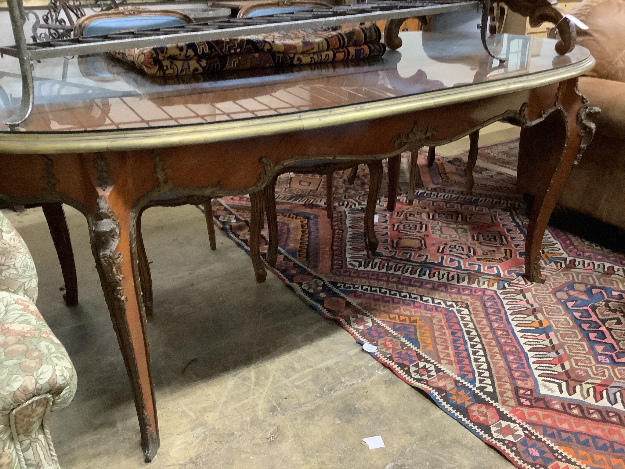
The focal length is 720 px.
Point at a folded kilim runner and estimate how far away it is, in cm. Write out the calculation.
Location: (257, 50)
Opposite edges: (114, 56), (381, 43)
Size in pixels = sqrt((381 - 114)^2 + (56 - 43)^2) = 267 px
True size: about 76.6 cm
Depth = focal length * true size / size in pixels = 720 * 76.6 / 267 = 206.6 cm
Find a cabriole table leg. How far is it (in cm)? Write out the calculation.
Location: (126, 307)
Opposite edges: (103, 196), (152, 457)
Size in pixels = sqrt((152 - 103)^2 + (457 - 196)^2) = 266 px
True size: about 65.4 cm
Depth = focal length * true size / size in pixels = 720 * 65.4 / 266 = 177.0 cm
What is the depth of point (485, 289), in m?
2.635
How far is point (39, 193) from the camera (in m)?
1.714
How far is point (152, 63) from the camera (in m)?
1.952
